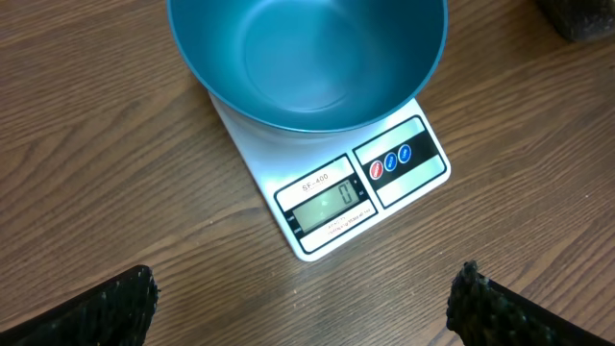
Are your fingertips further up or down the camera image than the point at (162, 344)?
In the camera image, the fingertips appear further up.
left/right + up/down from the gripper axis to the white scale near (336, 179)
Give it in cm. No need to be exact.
Go 2 cm right and 4 cm down.
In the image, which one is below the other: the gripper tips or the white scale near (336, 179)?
In the image, the gripper tips are below the white scale near (336, 179).
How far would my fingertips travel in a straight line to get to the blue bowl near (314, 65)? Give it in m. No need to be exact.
That's about 0.19 m.
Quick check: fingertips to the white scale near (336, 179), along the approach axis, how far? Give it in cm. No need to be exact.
Roughly 15 cm ahead of the tips.
